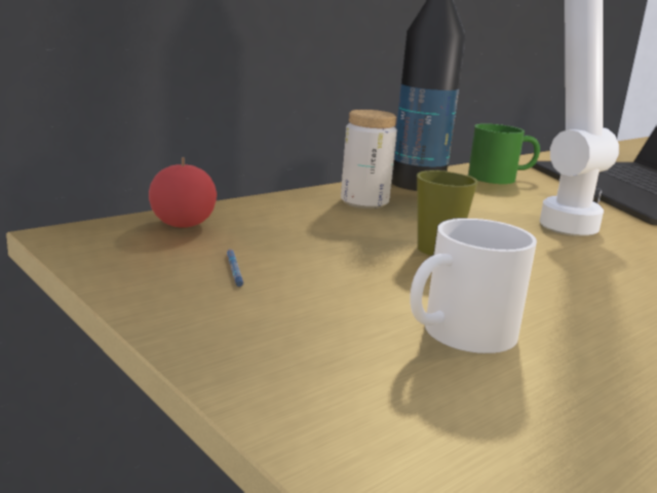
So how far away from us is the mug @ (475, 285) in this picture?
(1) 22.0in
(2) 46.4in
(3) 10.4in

1

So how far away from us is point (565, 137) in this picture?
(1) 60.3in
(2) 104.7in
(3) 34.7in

3

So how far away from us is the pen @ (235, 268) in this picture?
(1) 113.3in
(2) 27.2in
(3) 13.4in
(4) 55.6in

2

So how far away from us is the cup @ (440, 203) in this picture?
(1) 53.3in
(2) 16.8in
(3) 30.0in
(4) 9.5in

3

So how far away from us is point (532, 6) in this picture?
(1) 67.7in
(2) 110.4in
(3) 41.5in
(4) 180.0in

1

